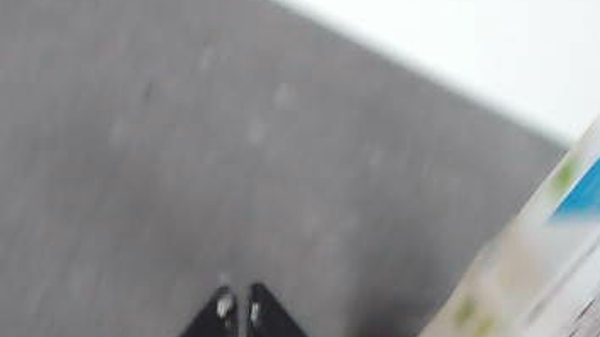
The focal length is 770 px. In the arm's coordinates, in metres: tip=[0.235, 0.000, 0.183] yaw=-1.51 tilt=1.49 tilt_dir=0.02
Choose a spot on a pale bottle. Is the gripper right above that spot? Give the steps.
Pale bottle: pixel (587, 310)
Where the gripper would land: below the image
Offset right in the image ≈ 0.129 m
Offset up in the image ≈ 0.094 m
Image right, in the arm's axes = (cos(yaw), sin(yaw)) = (cos(-1.51), sin(-1.51)) = (0.061, -0.998)
Image up, in the arm's axes = (-sin(yaw), cos(yaw)) = (0.998, 0.061)
Move = offset right × image right + offset up × image up = 0.129 × (0.061, -0.998) + 0.094 × (0.998, 0.061) = (0.102, -0.123) m
Target = tip + move = (0.235, 0.000) + (0.102, -0.123) = (0.337, -0.123) m
Length of the move = √(0.102² + (-0.123)²) = 0.160 m
Lined up (within 0.02 m)? 0.160 ≥ 0.02, so no
